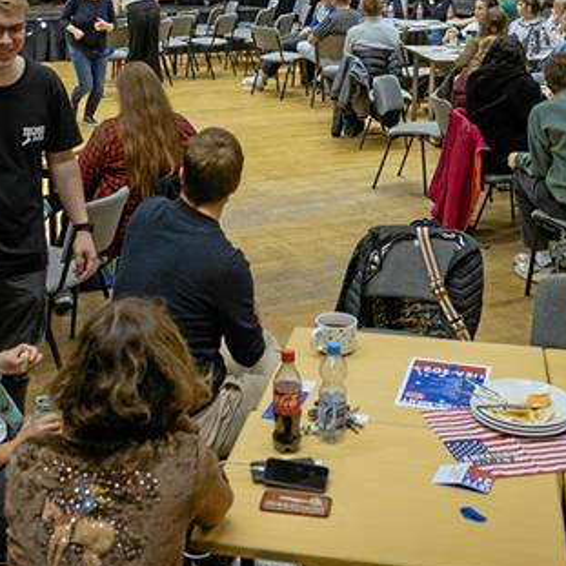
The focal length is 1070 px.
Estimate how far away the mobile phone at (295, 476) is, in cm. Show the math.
Opposite edges: (262, 470), (328, 477)
True size across the view ~ 13.7 cm
Size in pixels = sqrt((328 - 262)**2 + (477 - 470)**2) = 66 px
Distance from the camera = focal length * true size / size in pixels = 1070 * 13.7 / 66 = 222.1 cm
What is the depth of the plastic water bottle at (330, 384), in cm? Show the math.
Opposite edges: (332, 338), (332, 442)
True size across the view ~ 23.4 cm
Size in pixels = 442 - 338 = 104 px
Distance from the camera = focal length * true size / size in pixels = 1070 * 23.4 / 104 = 240.8 cm
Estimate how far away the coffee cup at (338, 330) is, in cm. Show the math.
Opposite edges: (312, 332), (358, 332)
True size across the view ~ 12.2 cm
Size in pixels = 358 - 312 = 46 px
Distance from the camera = focal length * true size / size in pixels = 1070 * 12.2 / 46 = 283.8 cm
